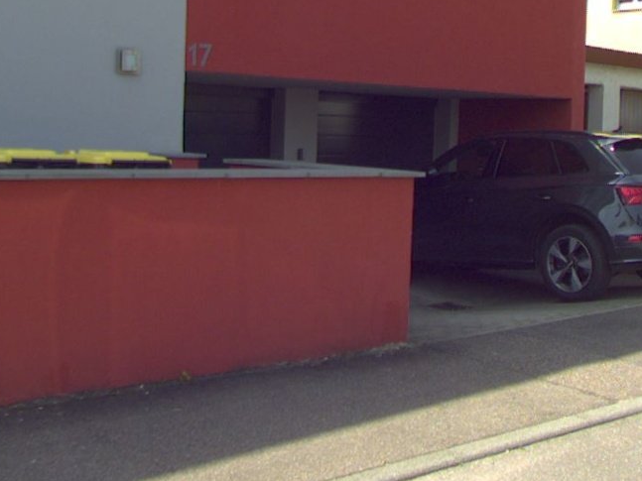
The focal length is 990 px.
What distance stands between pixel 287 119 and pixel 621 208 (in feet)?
14.4

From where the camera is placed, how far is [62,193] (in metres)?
5.15

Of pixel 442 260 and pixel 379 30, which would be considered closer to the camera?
pixel 379 30

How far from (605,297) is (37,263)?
20.6 ft

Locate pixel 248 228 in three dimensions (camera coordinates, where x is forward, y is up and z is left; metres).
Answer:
(5.93, 0.07, 0.44)

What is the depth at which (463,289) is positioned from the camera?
11515 mm

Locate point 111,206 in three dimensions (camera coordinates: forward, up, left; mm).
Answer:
(5344, 181, 1139)

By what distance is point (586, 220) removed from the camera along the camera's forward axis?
9858 mm

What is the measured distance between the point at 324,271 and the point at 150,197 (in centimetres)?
135

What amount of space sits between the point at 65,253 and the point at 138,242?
1.39 ft

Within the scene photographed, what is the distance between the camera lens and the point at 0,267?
501 centimetres

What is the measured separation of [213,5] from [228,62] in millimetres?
541

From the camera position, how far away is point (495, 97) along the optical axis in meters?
13.6

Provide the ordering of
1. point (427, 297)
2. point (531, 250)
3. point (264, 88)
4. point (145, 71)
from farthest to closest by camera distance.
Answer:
point (264, 88) > point (427, 297) > point (531, 250) > point (145, 71)

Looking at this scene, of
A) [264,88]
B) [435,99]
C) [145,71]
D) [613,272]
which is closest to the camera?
[145,71]

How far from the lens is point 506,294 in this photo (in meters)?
11.2

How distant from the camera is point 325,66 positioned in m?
9.94

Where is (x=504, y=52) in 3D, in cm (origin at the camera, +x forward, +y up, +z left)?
(1172, 218, -221)

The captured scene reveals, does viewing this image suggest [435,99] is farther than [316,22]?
Yes

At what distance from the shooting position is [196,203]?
5.68m

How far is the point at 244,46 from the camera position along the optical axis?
9.26m

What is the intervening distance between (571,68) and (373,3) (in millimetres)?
3556

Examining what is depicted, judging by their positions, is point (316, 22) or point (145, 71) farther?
point (316, 22)
